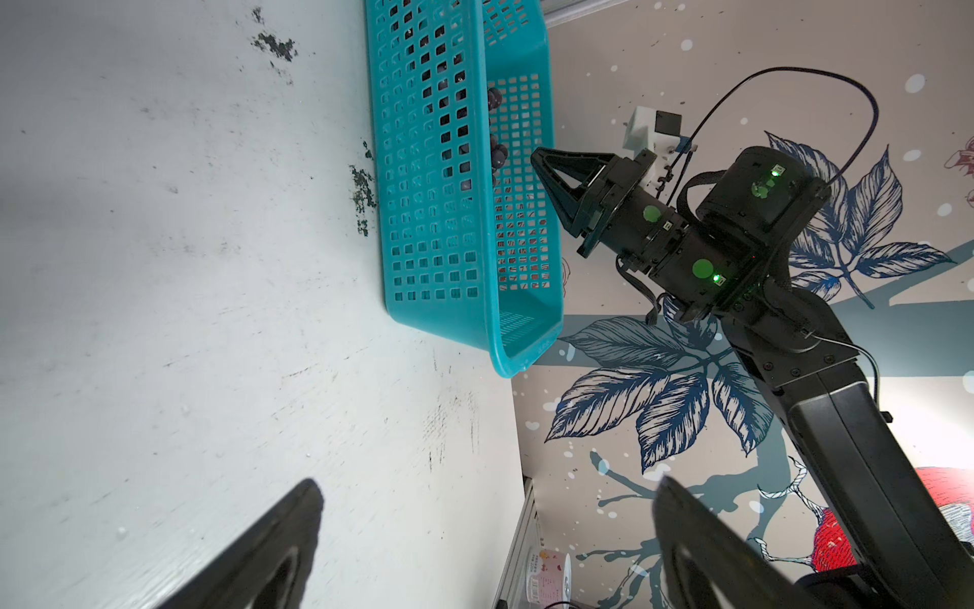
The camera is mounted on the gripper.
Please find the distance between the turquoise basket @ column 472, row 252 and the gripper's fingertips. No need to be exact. Approx. 0.14 metres.
